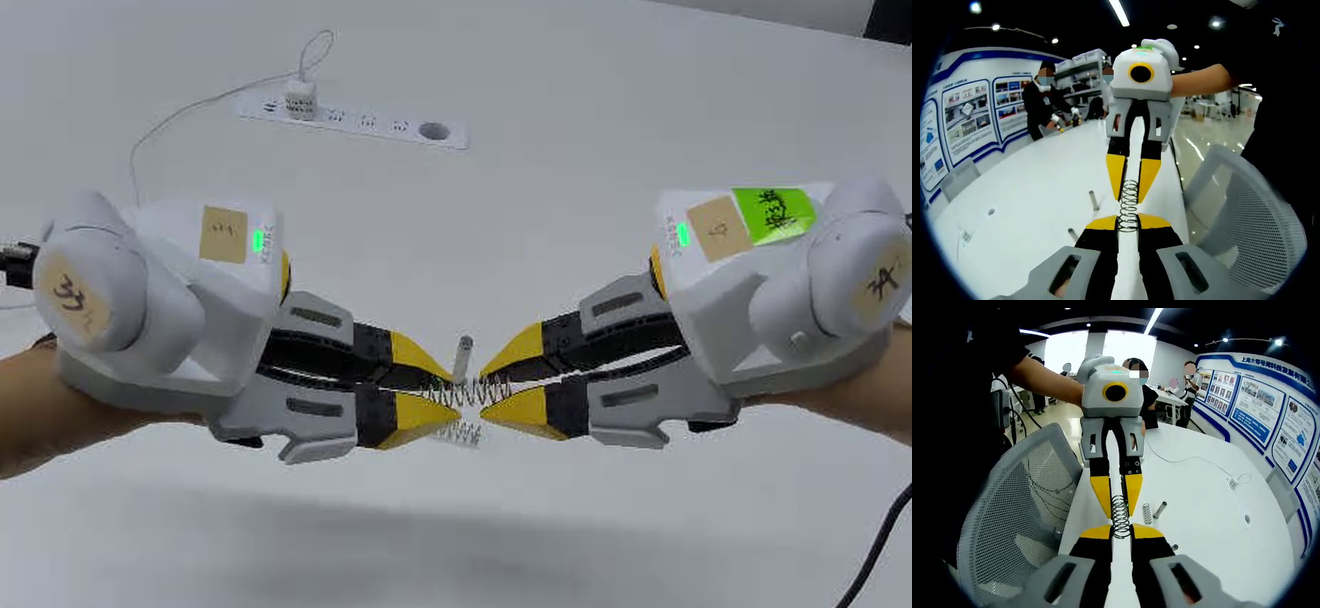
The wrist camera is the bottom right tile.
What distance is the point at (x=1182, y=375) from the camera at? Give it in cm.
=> about 353.3 centimeters
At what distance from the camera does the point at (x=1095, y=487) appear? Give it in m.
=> about 0.142 meters
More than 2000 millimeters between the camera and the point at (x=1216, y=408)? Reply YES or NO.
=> YES
